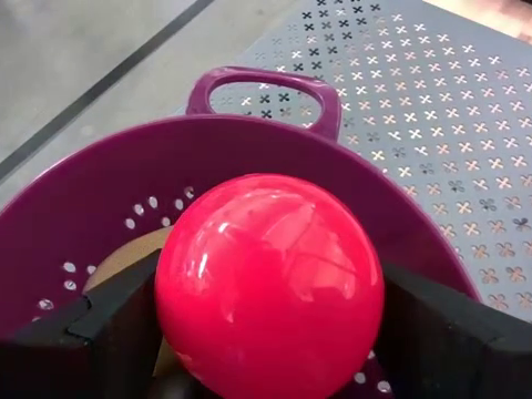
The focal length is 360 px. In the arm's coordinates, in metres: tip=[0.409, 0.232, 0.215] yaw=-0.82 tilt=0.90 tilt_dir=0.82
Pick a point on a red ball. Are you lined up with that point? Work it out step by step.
Red ball: at (266, 277)
Where the gripper would land if lowered straight down: (263, 265)
Gap right in the image ≈ 0.000 m
Gap up in the image ≈ -0.018 m
Image right, in the arm's axes = (cos(yaw), sin(yaw)) = (cos(-0.82), sin(-0.82)) = (0.682, -0.731)
Image up, in the arm's axes = (-sin(yaw), cos(yaw)) = (0.731, 0.682)
Move = gap right × image right + gap up × image up = 0.000 × (0.682, -0.731) + (-0.018) × (0.731, 0.682) = (-0.013, -0.012) m
Goal = tip + move = (0.409, 0.232) + (-0.013, -0.012) = (0.396, 0.220) m
Distance to move = √((-0.013)² + (-0.012)²) = 0.018 m
Lined up (within 0.02 m)? 0.018 < 0.02, so yes
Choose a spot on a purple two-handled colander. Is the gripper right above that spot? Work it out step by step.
Purple two-handled colander: at (40, 244)
Where the gripper would land if lowered straight down: (263, 265)
Gap right in the image ≈ -0.078 m
Gap up in the image ≈ 0.012 m
Image right, in the arm's axes = (cos(yaw), sin(yaw)) = (cos(-0.82), sin(-0.82)) = (0.682, -0.731)
Image up, in the arm's axes = (-sin(yaw), cos(yaw)) = (0.731, 0.682)
Move = gap right × image right + gap up × image up = -0.078 × (0.682, -0.731) + 0.012 × (0.731, 0.682) = (-0.044, 0.065) m
Goal = tip + move = (0.409, 0.232) + (-0.044, 0.065) = (0.365, 0.297) m
Distance to move = √((-0.044)² + 0.065²) = 0.078 m
Lined up (within 0.02 m)? 0.078 ≥ 0.02, so no
